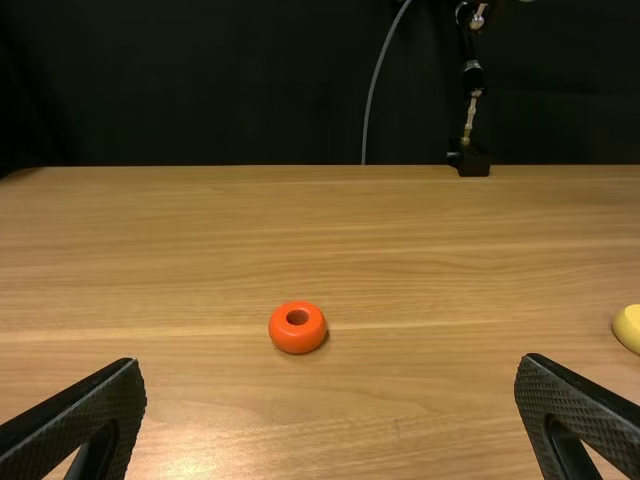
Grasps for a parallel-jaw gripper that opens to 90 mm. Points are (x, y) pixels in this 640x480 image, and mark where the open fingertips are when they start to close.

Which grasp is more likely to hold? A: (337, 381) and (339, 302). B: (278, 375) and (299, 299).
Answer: B

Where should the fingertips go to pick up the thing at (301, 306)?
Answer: [[255, 335], [338, 332]]

